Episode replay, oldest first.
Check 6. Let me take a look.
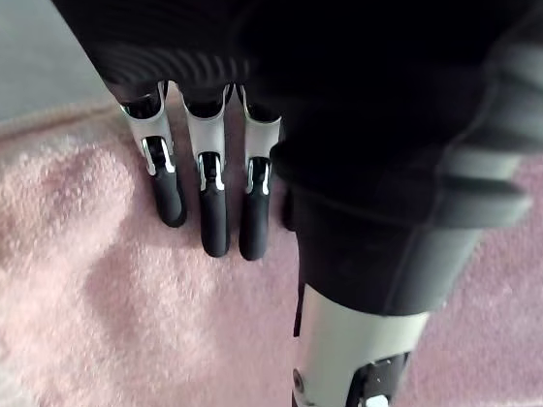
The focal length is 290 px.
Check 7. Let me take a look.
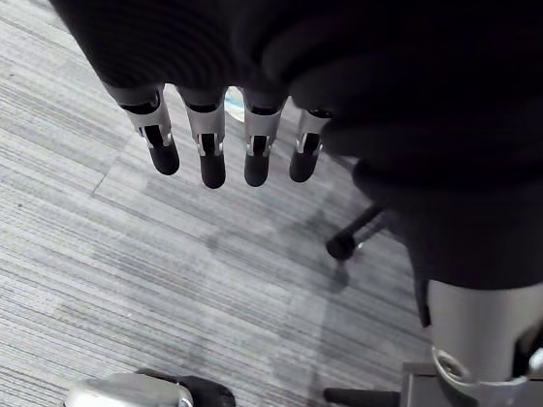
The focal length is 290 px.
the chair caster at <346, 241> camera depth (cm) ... 71.5
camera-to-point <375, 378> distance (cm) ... 63.2
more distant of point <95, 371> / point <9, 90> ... point <9, 90>
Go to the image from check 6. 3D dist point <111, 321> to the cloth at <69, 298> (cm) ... 2.4
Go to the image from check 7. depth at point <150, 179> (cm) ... 65.8
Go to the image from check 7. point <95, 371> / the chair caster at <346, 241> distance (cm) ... 57.3
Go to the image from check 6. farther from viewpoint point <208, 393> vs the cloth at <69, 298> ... point <208, 393>
